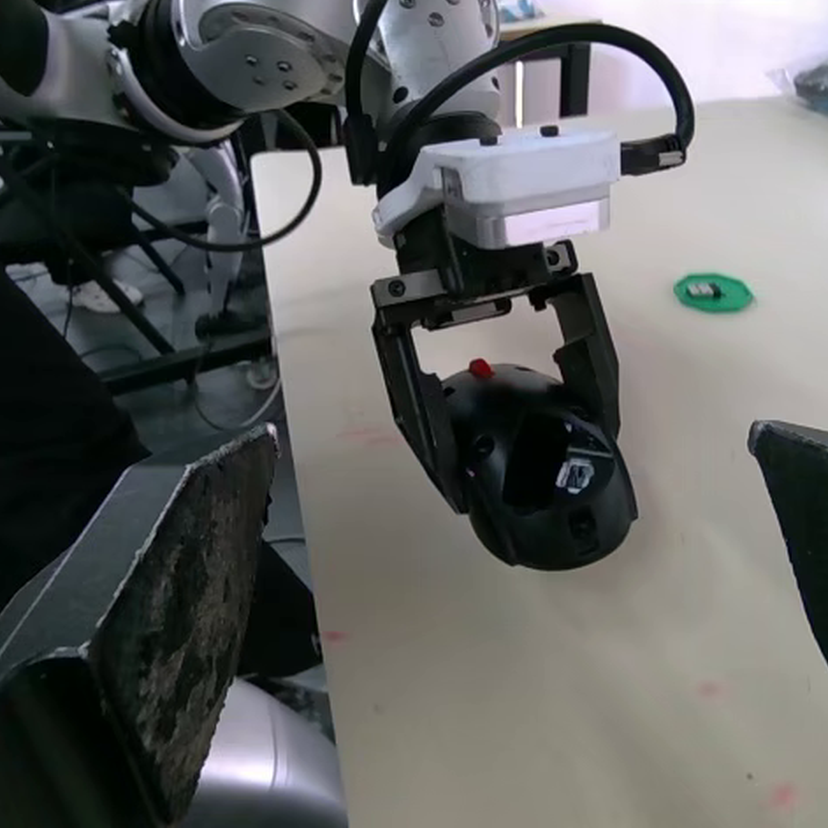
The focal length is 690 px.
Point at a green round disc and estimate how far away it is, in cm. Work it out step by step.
Pixel: (707, 292)
Edges: (675, 293), (751, 293)
Span in the image = 751 - 675 = 76 px
Real span ≈ 4.8 cm
Distance = focal length * real span / span in the image = 690 * 4.8 / 76 = 43.6 cm
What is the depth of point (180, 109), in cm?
33.2
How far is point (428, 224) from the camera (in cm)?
24.2
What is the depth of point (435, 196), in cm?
22.0
